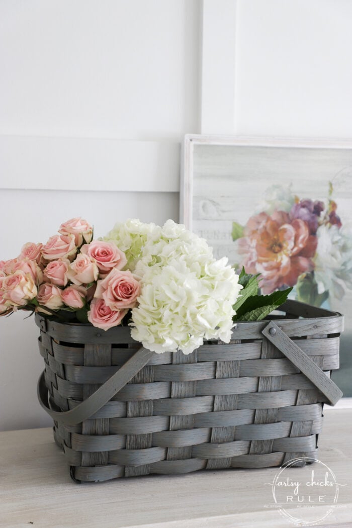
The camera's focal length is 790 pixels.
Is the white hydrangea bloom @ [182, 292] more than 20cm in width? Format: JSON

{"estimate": false}

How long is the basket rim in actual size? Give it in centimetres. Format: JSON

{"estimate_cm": 36.5}

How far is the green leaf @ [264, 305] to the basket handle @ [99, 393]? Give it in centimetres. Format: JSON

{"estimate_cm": 24.1}

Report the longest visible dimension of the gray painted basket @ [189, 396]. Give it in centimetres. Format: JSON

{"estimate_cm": 34.6}

